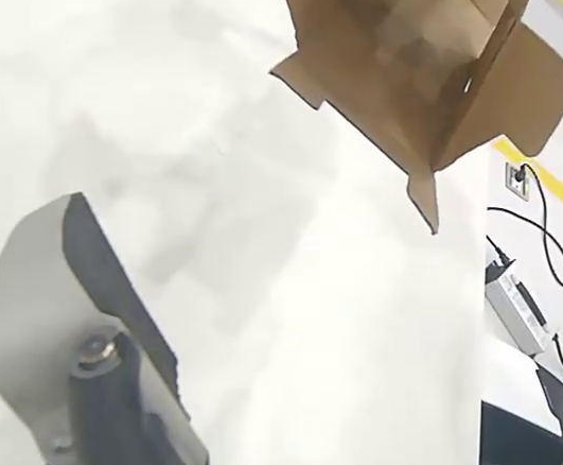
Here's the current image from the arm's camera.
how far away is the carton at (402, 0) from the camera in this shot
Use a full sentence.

Seen from the camera, the carton at (402, 0) lies at a depth of 9.4 in.

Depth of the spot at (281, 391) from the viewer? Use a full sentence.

In this image, the depth of the spot at (281, 391) is roughly 13.9 in.

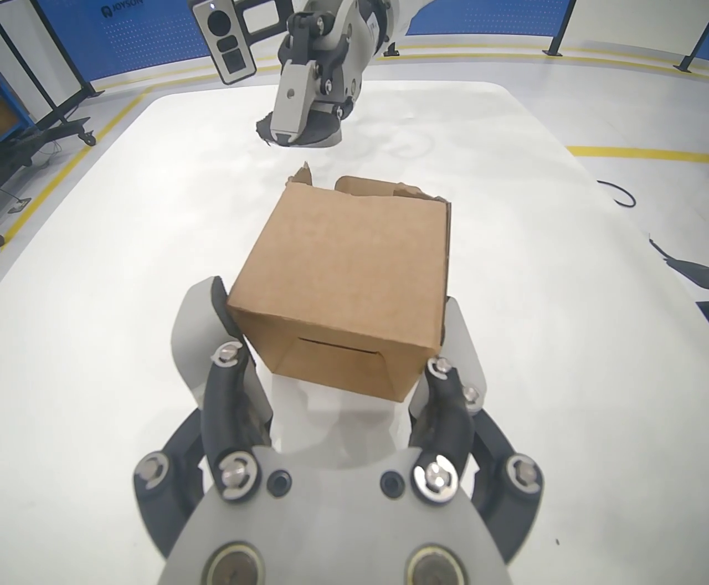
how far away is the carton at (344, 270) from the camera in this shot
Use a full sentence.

Seen from the camera, the carton at (344, 270) lies at a depth of 4.1 in.

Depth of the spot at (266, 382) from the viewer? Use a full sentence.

In this image, the depth of the spot at (266, 382) is roughly 6.4 in.

